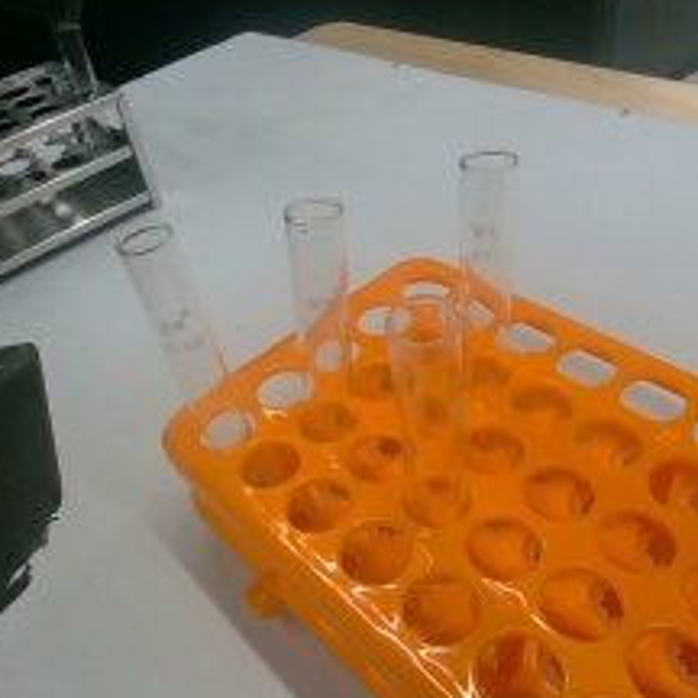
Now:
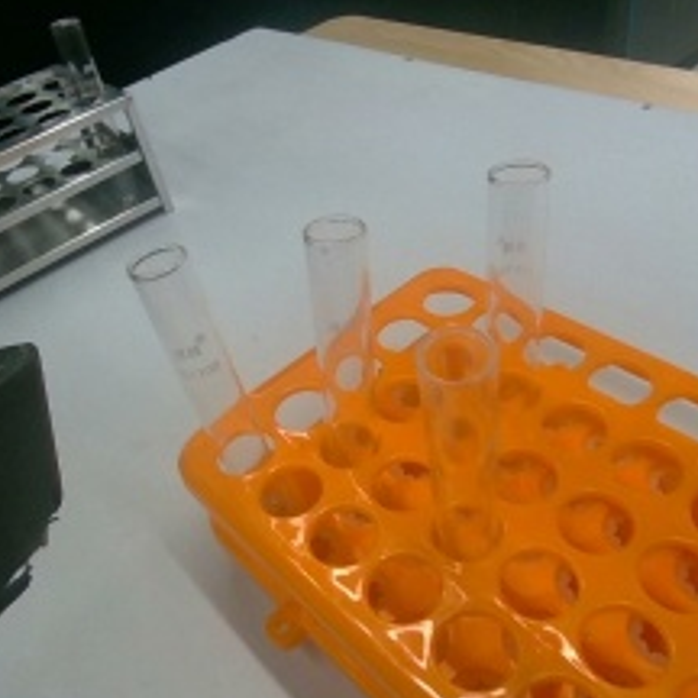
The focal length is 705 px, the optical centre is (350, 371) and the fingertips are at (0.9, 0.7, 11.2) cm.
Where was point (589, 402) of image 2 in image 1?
[557, 383]
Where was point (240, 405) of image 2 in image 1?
[224, 383]
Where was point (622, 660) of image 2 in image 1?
[583, 624]
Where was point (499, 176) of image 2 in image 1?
[470, 163]
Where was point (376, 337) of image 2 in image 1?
[354, 322]
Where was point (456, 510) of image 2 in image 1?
[427, 482]
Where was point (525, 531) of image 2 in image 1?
[491, 500]
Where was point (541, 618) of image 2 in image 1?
[505, 580]
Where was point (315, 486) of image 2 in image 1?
[293, 459]
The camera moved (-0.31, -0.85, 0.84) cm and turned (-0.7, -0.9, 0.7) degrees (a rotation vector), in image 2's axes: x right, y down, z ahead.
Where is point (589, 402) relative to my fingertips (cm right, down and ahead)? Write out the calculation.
Same point in image 1: (557, 383)
Lens distortion: small
Corrected for the turn = (557, 383) rotated by (0.7, 0.9, -0.7) degrees = (569, 372)
Shift in y = 372 - 402 = -30 px
Pixels from centre = 372 - 371 = 1 px
Depth = (focal length * move down - pixels from centre * move ahead) / shift = (705 * (-0.85) - 1 * 0.84) / (-30) = (-599.25 - 0.84) / (-30) = -600.09 / (-30) = 20.0 cm
Right of the camera = (x - centre x) * depth / focal length = (589 - 350) * 20.0 / 705 = 6.8 cm
Down from the camera = (y - centre y) * depth / focal length = (402 - 371) * 20.0 / 705 = 0.9 cm
From the fingertips = (right, down, depth) - fingertips = (6.8, 0.9, 20.0) - (0.9, 0.7, 11.2) = (5.9, 0.2, 8.8) cm
Between the fingers? no
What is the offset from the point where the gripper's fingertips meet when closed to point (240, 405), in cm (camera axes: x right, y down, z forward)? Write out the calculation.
Same point in image 1: (224, 383)
Lens distortion: small
Corrected for the turn = (224, 383) rotated by (0.7, 0.9, -0.7) degrees = (236, 376)
Shift in y = 376 - 405 = -29 px
Pixels from centre = 376 - 371 = 5 px
Depth = (focal length * move down - pixels from centre * move ahead) / shift = (705 * (-0.85) - 5 * 0.84) / (-29) = (-599.25 - 4.2) / (-29) = -603.45 / (-29) = 20.8 cm
Right of the camera = (x - centre x) * depth / focal length = (240 - 350) * 20.8 / 705 = -3.2 cm
Down from the camera = (y - centre y) * depth / focal length = (405 - 371) * 20.8 / 705 = 1.0 cm
From the fingertips = (right, down, depth) - fingertips = (-3.2, 1.0, 20.8) - (0.9, 0.7, 11.2) = (-4.1, 0.3, 9.6) cm
Between the fingers? no
